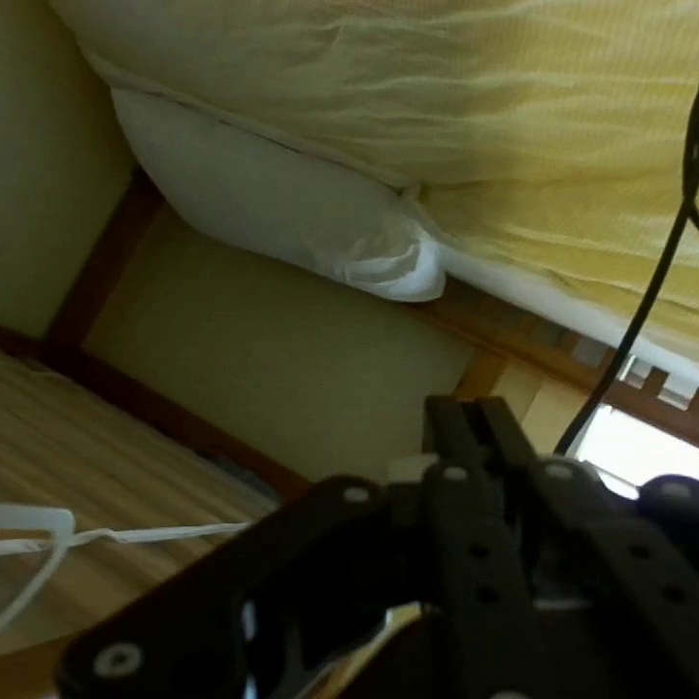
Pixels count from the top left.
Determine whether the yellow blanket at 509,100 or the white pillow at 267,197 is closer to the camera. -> yellow blanket
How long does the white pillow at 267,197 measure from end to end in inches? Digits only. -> 24.9
